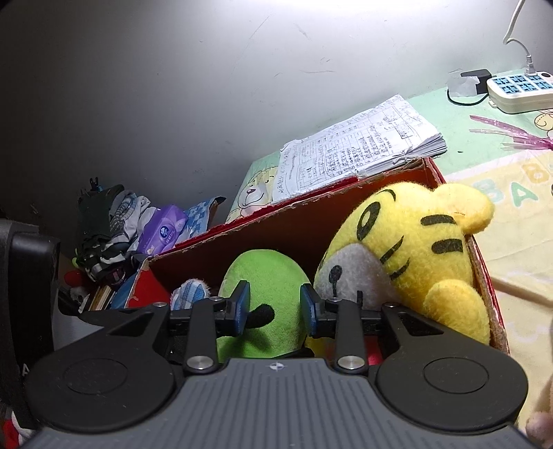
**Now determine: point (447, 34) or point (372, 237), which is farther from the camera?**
point (447, 34)

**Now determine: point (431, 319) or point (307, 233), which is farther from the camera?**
point (307, 233)

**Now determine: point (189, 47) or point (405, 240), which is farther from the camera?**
point (189, 47)

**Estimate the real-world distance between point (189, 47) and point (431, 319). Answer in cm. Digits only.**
60.4

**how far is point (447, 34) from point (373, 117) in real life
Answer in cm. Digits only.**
26.0

